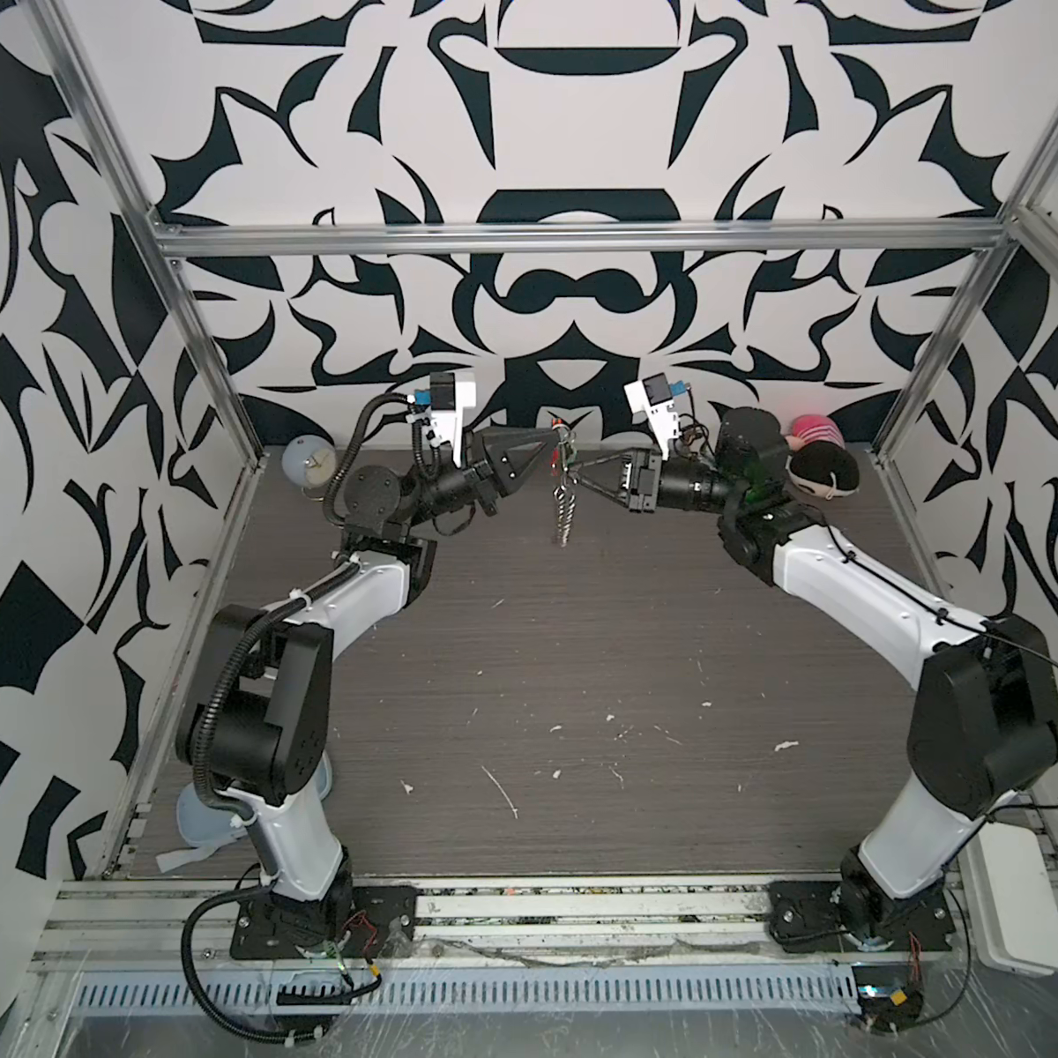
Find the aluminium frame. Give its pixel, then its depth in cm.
(182, 238), 95.1 cm
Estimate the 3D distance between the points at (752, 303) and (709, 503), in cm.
51.5
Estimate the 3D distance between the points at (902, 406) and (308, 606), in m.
1.101
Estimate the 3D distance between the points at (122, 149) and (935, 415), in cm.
129.3
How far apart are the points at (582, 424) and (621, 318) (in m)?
0.230
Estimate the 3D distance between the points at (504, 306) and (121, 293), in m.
0.535
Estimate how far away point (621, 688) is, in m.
0.945
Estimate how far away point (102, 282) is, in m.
0.888
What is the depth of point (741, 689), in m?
0.938
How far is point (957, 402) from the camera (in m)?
1.084
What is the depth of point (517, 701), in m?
0.935
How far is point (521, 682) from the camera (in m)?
0.950
